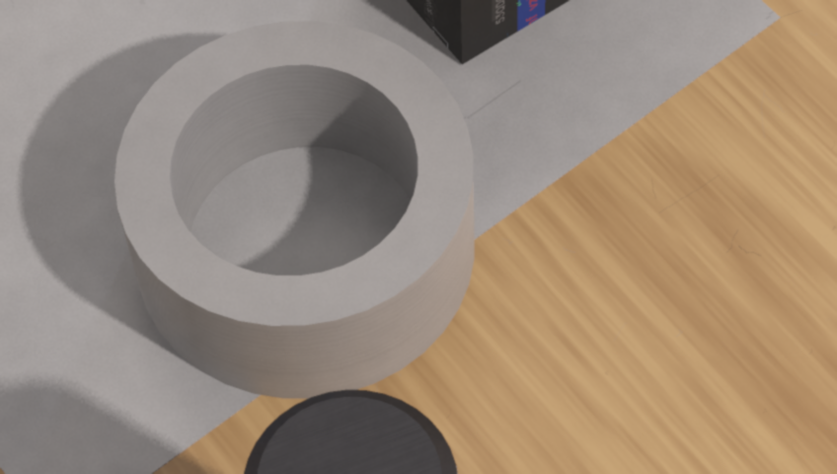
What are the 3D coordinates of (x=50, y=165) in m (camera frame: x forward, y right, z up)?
(0.767, -0.122, 0.024)

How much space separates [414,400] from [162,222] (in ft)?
0.316

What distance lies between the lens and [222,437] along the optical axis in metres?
0.716

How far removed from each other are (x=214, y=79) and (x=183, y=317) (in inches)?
3.07

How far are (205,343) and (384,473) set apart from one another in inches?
6.16

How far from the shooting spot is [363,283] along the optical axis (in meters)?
0.686

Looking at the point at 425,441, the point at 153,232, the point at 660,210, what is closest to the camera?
the point at 425,441

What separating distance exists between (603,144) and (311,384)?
132 millimetres

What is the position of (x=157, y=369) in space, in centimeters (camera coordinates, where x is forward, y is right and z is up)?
(72.8, -8.2, -4.2)

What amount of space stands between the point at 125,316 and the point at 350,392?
0.590 feet

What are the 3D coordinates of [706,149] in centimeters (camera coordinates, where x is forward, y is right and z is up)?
(76.3, 9.5, 2.9)

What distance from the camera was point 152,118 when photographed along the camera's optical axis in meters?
0.718

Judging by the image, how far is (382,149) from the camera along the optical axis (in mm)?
751

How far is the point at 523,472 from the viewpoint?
27.82 inches

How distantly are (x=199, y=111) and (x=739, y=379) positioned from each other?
0.616 feet

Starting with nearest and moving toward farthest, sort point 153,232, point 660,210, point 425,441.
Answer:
point 425,441 < point 153,232 < point 660,210

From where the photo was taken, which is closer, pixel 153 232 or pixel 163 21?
pixel 153 232

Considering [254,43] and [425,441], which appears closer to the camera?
[425,441]

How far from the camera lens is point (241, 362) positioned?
70.6 centimetres

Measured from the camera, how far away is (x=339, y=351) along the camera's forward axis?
69.7 cm

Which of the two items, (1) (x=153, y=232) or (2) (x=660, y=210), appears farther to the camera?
(2) (x=660, y=210)

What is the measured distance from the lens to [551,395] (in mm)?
720

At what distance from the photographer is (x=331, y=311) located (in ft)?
2.236
